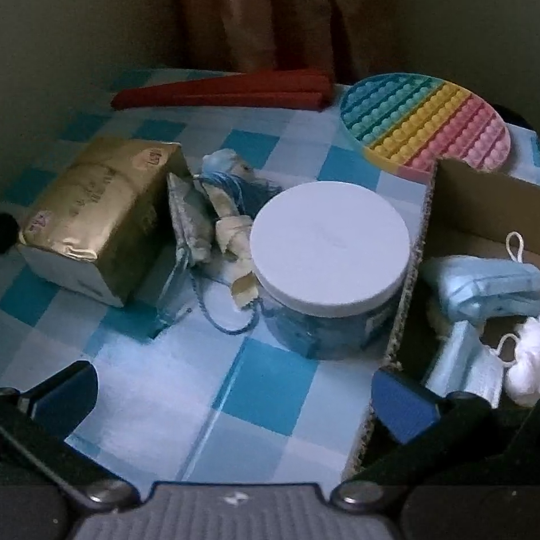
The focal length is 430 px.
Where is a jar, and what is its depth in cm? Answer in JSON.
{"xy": [328, 244], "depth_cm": 24.1}
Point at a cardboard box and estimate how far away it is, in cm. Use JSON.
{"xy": [99, 226], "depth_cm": 28.8}
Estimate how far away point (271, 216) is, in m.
0.26
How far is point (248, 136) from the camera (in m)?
0.43
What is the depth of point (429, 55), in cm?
93.8
